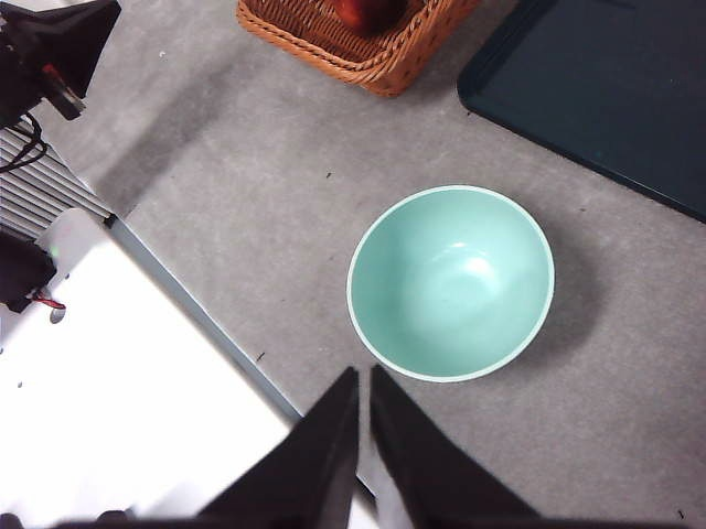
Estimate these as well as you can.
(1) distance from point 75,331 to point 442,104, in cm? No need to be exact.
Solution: 38cm
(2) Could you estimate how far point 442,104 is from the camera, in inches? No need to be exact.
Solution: 16in
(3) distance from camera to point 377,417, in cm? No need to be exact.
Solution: 10cm
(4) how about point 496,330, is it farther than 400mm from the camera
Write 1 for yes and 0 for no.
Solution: 0
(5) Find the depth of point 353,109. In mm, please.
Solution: 434mm
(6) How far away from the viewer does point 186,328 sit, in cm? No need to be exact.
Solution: 41cm
